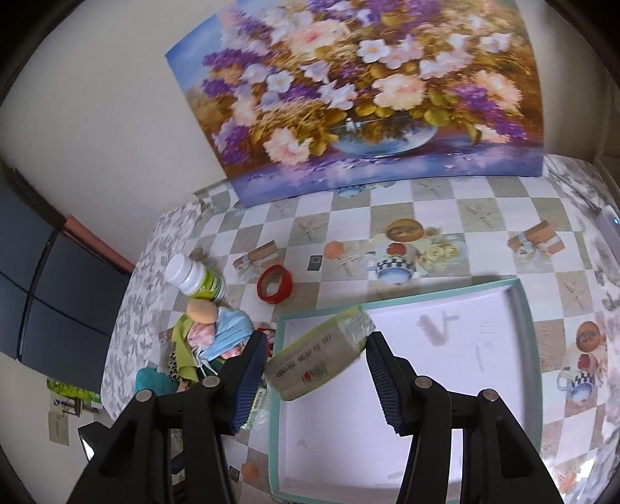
Which is more close to camera, pixel (277, 168) or pixel (505, 194)?
Pixel (505, 194)
Which is more close to camera, pixel (276, 427) or pixel (294, 92)?
Pixel (276, 427)
Which is more close to camera, pixel (326, 315) or pixel (252, 112)?
Pixel (326, 315)
What's the distance to pixel (422, 275) from the camera position? [millimeters]
269 millimeters
Estimate how far pixel (505, 194) lies from pixel (252, 112) in the physical scene. [millimeters]
420 millimeters
Estimate how far pixel (326, 315) lies from pixel (277, 168) in the physical scene. [millimeters]
276 millimeters
Length of the straight line joining pixel (276, 427) and pixel (422, 275)? [millimeters]
252 millimeters
